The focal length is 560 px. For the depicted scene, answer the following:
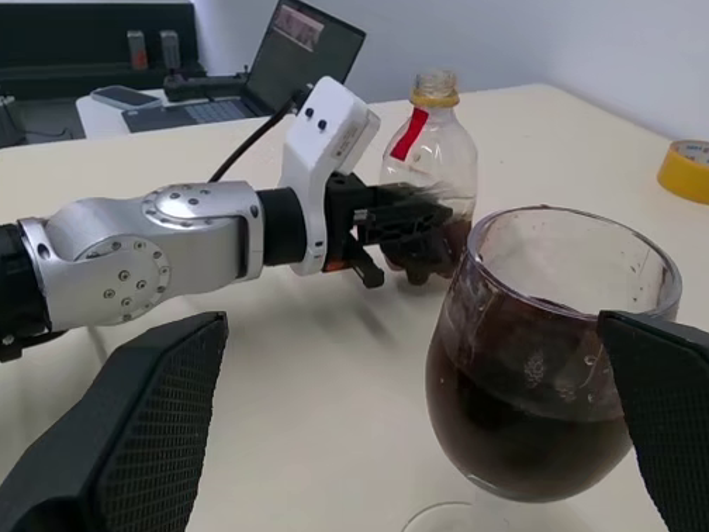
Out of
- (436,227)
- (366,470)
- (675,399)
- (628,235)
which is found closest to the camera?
(675,399)

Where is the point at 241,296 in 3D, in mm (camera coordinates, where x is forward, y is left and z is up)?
(380, 77, -21)

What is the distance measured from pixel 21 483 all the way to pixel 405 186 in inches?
12.60

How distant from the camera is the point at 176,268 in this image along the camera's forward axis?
29.9 cm

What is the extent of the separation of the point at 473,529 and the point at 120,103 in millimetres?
898

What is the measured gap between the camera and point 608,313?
103 millimetres

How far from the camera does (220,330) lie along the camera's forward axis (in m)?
0.097

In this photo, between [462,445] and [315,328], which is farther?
[315,328]

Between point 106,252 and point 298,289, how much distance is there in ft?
0.487

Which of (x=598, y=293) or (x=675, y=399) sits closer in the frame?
(x=675, y=399)

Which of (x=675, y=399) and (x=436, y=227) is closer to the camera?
(x=675, y=399)

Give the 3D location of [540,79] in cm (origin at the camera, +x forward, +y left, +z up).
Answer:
(82.3, -27.5, 27.4)

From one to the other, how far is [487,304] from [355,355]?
19.9cm

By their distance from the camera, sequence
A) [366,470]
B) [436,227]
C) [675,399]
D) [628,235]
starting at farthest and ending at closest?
[436,227] > [366,470] > [628,235] > [675,399]

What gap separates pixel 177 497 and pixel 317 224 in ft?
0.864

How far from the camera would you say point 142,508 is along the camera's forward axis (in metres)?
0.066

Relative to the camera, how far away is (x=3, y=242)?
0.858 feet

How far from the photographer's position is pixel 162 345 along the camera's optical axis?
78 mm

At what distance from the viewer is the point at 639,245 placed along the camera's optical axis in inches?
6.72

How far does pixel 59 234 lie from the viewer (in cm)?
27.0

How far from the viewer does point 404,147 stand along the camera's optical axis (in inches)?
14.12

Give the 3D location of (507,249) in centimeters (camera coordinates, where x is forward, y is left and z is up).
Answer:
(18.3, -5.0, 0.5)
